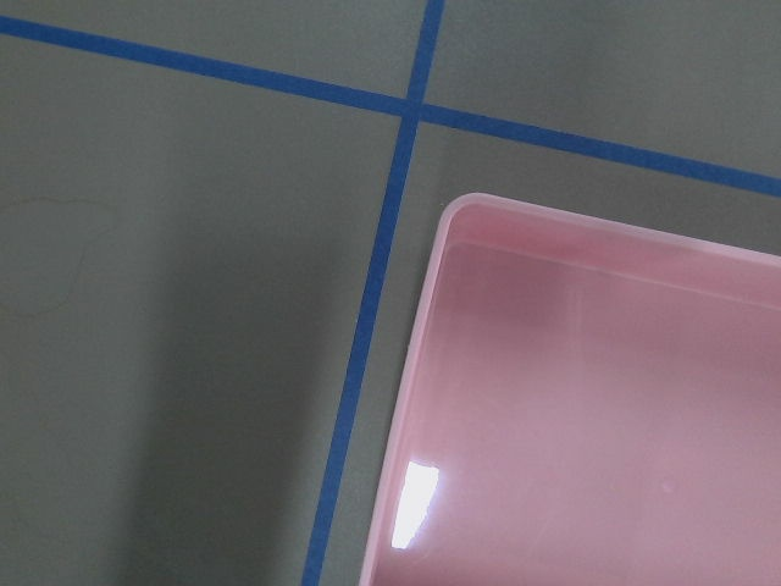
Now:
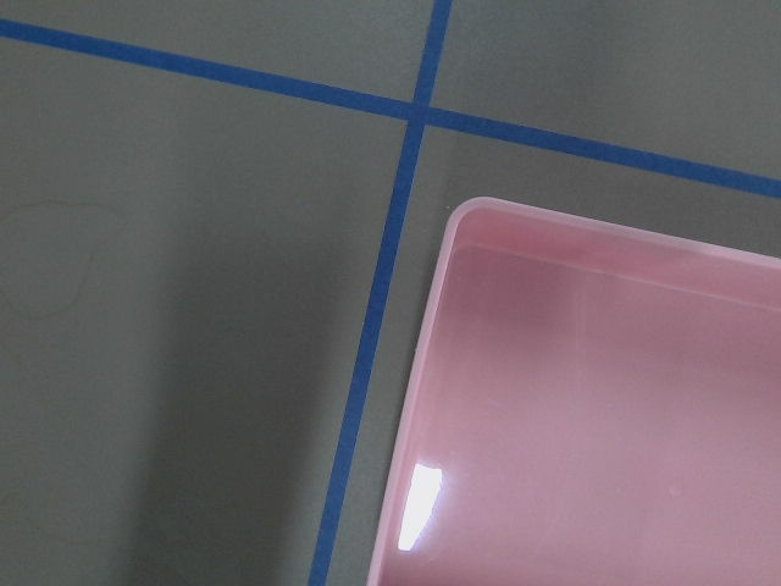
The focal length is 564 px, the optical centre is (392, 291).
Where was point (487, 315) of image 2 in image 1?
[481, 313]
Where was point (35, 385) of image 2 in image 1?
[27, 383]
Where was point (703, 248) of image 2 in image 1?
[696, 245]
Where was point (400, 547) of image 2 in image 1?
[394, 545]
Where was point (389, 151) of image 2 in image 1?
[383, 148]
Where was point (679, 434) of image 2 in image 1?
[673, 431]
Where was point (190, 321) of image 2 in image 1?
[183, 319]
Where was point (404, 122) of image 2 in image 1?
[398, 119]
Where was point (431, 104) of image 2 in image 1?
[425, 100]
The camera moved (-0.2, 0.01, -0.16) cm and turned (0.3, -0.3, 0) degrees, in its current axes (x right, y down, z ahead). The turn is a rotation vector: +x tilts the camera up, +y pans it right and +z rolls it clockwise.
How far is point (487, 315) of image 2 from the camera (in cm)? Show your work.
Same point in image 1: (481, 313)
Lens distortion: small
With the camera's turn undone = (481, 313) rotated by (-0.3, 0.3, 0) degrees = (484, 316)
Disparity in x = 484 - 487 = -3 px, too small to triangulate
Estimated depth: about 31.6 cm
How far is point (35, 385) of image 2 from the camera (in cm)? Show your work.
Same point in image 1: (27, 383)
Lens distortion: small
With the camera's turn undone = (27, 383) rotated by (-0.3, 0.3, 0) degrees = (31, 386)
Disparity in x = 31 - 35 = -4 px, too small to triangulate
Estimated depth: about 32.8 cm
